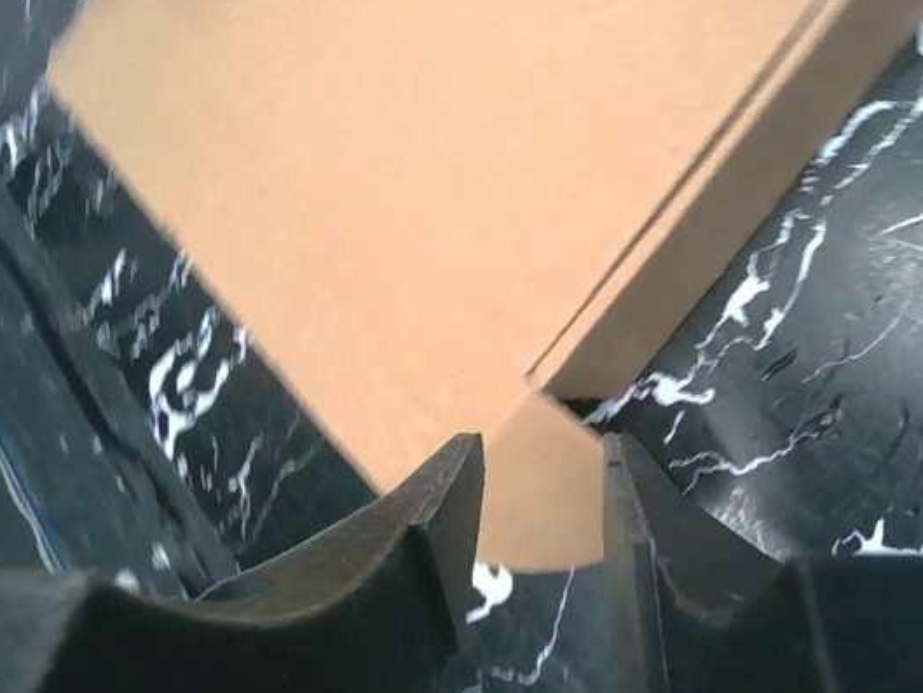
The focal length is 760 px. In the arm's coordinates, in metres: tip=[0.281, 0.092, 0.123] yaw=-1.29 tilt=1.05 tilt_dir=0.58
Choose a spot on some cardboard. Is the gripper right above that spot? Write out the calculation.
Cardboard: pixel (459, 138)
Where the gripper would land: (703, 444)
Error right in the image: about -0.051 m
Error up in the image: about 0.090 m
Image right, in the arm's axes = (cos(yaw), sin(yaw)) = (cos(-1.29), sin(-1.29)) = (0.277, -0.961)
Image up, in the arm's axes = (-sin(yaw), cos(yaw)) = (0.961, 0.277)
Move = error right * image right + error up * image up = -0.051 * (0.277, -0.961) + 0.090 * (0.961, 0.277) = (0.072, 0.074) m
Target = tip + move = (0.281, 0.092) + (0.072, 0.074) = (0.353, 0.166) m
Distance to move = sqrt(0.072^2 + 0.074^2) = 0.103 m
Lined up (within 0.02 m)? 0.103 >= 0.02, so no
